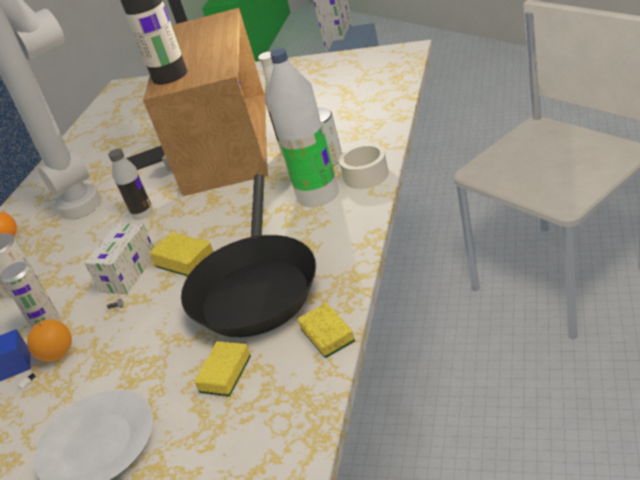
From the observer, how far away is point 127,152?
1.884m

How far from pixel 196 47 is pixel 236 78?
229 mm

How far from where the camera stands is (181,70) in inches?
61.24

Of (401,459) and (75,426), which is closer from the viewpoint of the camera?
(75,426)

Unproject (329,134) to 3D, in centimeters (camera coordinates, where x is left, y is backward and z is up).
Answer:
(-1.9, -156.4, 21.6)

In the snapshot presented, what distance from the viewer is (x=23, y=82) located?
1.490 m

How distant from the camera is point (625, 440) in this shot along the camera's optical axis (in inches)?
78.99

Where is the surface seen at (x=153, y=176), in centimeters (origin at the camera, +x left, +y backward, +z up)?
(38.3, -175.7, 14.6)

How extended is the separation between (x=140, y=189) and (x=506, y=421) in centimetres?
121.6

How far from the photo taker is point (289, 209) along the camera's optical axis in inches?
59.84

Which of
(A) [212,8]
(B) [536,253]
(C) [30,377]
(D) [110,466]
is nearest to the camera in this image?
(D) [110,466]

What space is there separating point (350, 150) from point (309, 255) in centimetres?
32.0

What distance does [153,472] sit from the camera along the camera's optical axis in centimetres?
107.5

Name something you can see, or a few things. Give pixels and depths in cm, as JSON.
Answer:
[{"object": "sponge", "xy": [326, 330], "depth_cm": 118.3}]

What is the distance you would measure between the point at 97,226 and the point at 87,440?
1.987ft

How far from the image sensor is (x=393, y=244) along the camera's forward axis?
288.1 cm

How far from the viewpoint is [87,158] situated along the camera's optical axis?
6.263 feet

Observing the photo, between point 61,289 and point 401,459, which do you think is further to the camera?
point 401,459
